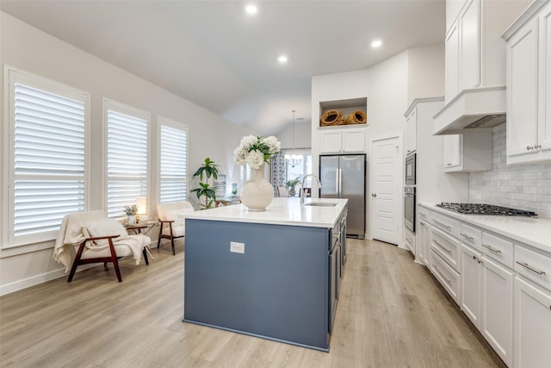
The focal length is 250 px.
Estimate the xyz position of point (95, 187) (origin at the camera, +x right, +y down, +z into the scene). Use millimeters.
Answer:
(-2585, 50, 3668)

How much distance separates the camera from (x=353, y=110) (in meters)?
6.23

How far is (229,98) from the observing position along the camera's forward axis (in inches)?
249

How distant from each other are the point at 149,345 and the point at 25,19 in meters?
3.63

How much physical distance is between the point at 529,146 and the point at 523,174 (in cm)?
82

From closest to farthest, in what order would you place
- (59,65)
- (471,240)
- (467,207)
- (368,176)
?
(471,240)
(467,207)
(59,65)
(368,176)

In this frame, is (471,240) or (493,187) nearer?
(471,240)

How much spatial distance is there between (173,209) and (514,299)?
4578 millimetres

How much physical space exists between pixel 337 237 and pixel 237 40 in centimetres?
370

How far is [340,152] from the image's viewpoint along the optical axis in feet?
18.3

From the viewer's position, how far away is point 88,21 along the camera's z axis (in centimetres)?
310

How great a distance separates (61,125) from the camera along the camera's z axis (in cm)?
320

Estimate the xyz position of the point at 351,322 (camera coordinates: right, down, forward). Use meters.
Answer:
(0.65, 1.19, 2.19)

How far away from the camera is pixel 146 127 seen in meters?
4.55

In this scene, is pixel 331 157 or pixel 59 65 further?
pixel 331 157

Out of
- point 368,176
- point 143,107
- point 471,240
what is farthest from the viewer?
point 368,176

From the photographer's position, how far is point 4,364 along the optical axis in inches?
65.1

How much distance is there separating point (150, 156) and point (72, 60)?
1756 mm

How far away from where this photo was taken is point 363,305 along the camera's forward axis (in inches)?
98.4

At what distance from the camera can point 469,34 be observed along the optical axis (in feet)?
7.78

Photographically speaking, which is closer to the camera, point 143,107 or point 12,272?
point 12,272

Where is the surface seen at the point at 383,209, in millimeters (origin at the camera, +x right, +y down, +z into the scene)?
(2158, 516, 5086)

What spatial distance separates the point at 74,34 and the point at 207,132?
11.1ft
